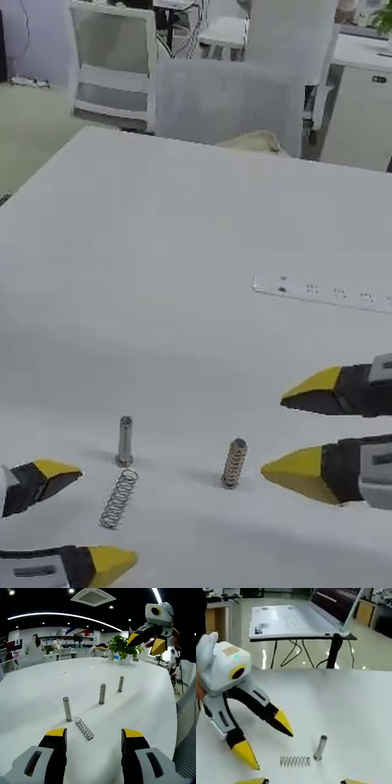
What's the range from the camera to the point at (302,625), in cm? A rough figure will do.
About 49 cm

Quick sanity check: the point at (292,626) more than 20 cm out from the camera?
Yep

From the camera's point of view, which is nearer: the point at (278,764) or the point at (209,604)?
The point at (278,764)

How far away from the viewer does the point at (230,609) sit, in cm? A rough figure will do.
About 187 cm

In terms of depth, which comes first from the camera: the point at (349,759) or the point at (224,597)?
The point at (349,759)

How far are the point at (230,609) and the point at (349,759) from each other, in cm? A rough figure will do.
About 204 cm

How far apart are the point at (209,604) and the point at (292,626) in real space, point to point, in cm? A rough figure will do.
About 166 cm

